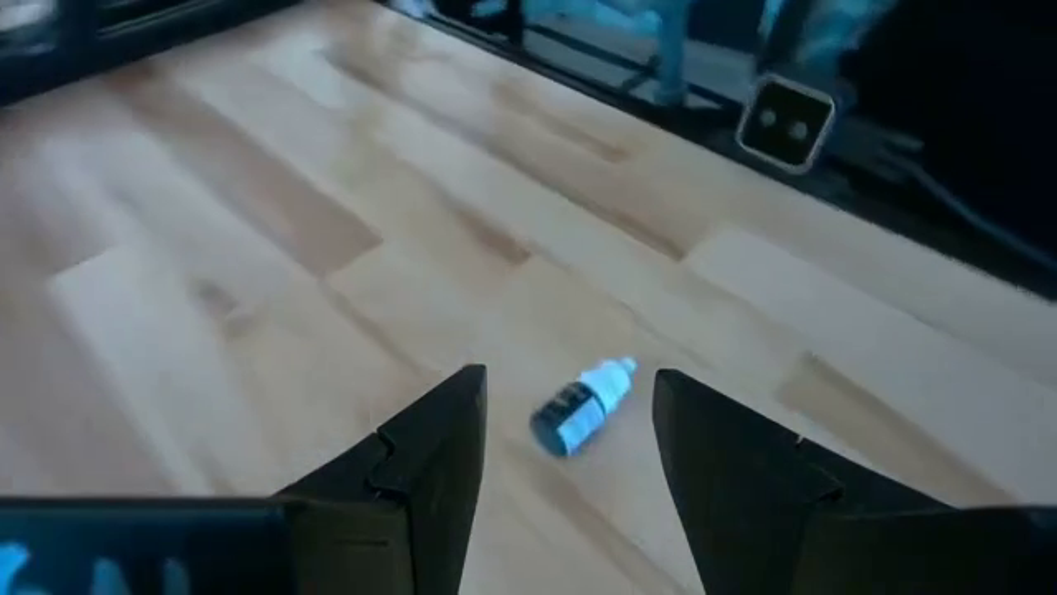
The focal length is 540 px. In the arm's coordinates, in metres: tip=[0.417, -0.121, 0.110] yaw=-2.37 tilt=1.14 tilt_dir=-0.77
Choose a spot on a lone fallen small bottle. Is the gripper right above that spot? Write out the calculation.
Lone fallen small bottle: pixel (582, 405)
Spot straight below the gripper: (586, 576)
Offset right in the image ≈ 0.002 m
Offset up in the image ≈ 0.059 m
Image right, in the arm's axes = (cos(yaw), sin(yaw)) = (cos(-2.37), sin(-2.37)) = (-0.717, -0.697)
Image up, in the arm's axes = (-sin(yaw), cos(yaw)) = (0.697, -0.717)
Move = offset right * image right + offset up * image up = 0.002 * (-0.717, -0.697) + 0.059 * (0.697, -0.717) = (0.040, -0.044) m
New position = tip + move = (0.417, -0.121) + (0.040, -0.044) = (0.457, -0.165) m
Length of the move = sqrt(0.040^2 + (-0.044)^2) = 0.059 m
Lined up (within 0.02 m)? 0.059 >= 0.02, so no
